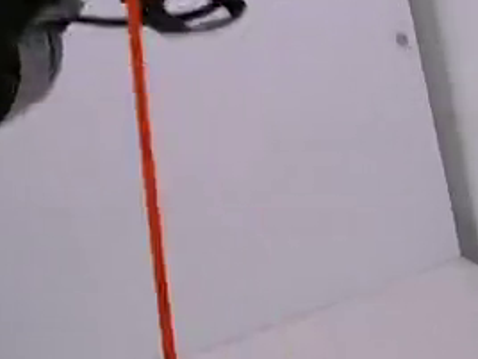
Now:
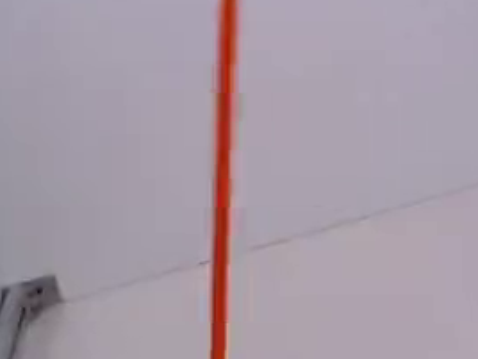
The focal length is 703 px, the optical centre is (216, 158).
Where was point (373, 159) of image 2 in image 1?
[309, 258]
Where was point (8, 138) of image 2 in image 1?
out of view
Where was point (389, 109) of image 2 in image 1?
[321, 209]
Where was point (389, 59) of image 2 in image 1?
[318, 162]
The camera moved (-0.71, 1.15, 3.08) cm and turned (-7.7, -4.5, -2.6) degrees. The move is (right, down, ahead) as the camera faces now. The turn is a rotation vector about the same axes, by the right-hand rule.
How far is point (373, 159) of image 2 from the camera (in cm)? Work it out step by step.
Same point in image 1: (309, 258)
Lens distortion: small
Corrected for the turn = (309, 258) rotated by (7.7, 4.5, 2.6) degrees = (362, 169)
Parallax in x = 362 − 373 = -11 px
Pixels from centre = 362 − 216 = 146 px
Depth = (focal length × move right − pixels from centre × move ahead) / parallax = (703 × (-0.71) − 146 × 3.08) / (-11) = (-499.13 − 449.68) / (-11) = -948.81 / (-11) = 86.3 cm
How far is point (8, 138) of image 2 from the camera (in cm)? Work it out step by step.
Same point in image 1: out of view, so can't triangulate
Depth ≈ 79.2 cm
